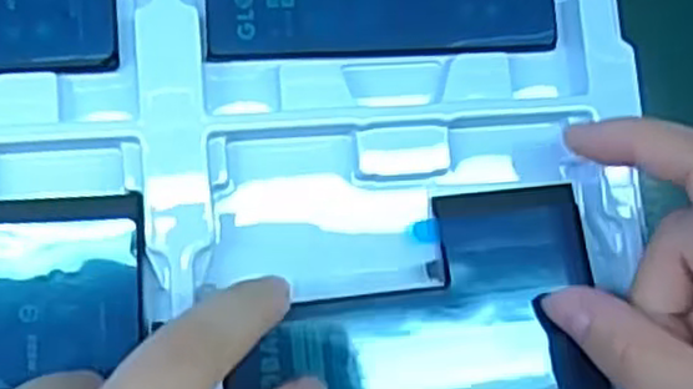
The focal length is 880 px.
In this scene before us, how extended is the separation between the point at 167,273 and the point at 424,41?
0.339 ft

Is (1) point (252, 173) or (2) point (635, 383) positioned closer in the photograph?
(2) point (635, 383)

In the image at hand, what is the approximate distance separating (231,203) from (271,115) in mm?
28

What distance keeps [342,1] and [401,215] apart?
0.067 meters

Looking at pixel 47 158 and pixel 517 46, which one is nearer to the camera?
pixel 47 158

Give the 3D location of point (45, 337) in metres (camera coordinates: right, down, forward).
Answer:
(-0.083, 0.039, 0.241)

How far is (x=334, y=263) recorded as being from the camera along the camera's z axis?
0.859 feet

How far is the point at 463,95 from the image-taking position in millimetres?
267

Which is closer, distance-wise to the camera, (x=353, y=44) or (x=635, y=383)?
(x=635, y=383)

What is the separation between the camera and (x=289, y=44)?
261 millimetres

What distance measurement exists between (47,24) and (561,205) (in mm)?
162

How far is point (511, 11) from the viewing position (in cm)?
27.3

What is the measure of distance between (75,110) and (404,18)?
0.332ft

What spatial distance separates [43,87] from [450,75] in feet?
0.395

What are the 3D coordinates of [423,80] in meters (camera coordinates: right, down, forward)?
(0.023, -0.035, 0.267)

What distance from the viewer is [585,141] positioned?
252mm

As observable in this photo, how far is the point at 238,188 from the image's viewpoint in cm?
25.8

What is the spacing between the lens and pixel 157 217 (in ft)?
0.802

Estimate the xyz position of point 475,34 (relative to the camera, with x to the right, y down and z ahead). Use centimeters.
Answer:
(4.0, -4.9, 27.0)

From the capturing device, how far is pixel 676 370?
227mm

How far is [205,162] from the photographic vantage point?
0.815 feet
